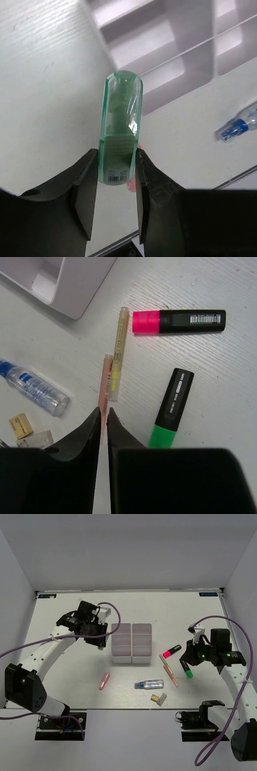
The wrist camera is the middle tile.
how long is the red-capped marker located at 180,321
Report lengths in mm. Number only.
103
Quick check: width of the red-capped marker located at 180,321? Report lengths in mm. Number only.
26
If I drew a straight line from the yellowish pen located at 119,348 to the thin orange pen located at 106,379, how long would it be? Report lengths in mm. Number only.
44
